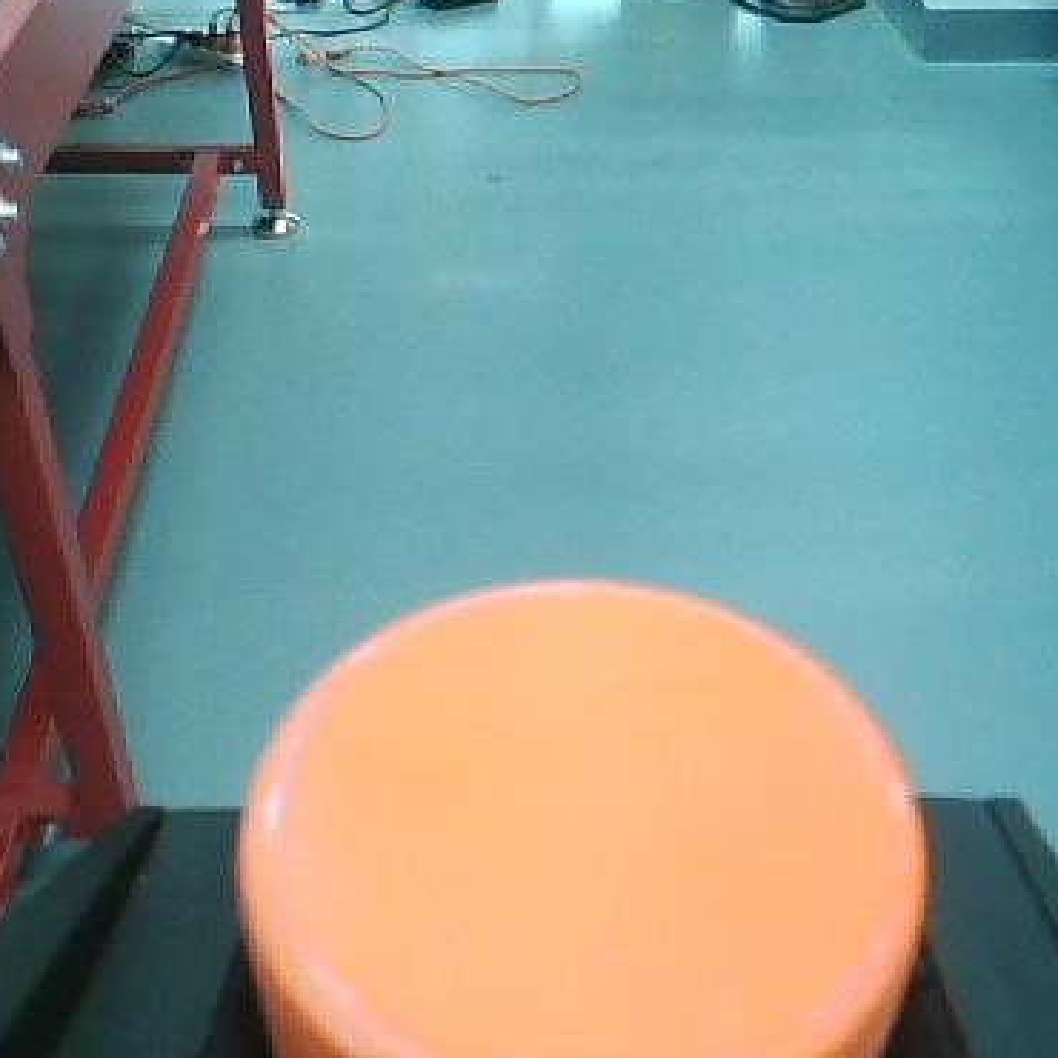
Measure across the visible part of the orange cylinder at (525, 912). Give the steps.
Real size ≈ 4.5 cm
Endpoints: (244, 912), (922, 912)
Apparent size = 922 - 244 = 678 px
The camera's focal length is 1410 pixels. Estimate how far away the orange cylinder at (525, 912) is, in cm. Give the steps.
Distance = focal length * real size / apparent size = 1410 * 4.5 / 678 = 9.4 cm
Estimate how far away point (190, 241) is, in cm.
209.3
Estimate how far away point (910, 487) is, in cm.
183.5
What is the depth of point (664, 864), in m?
0.095
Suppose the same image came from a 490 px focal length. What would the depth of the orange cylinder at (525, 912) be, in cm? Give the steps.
Distance = focal length * real size / apparent size = 490 * 4.5 / 678 = 3.3 cm
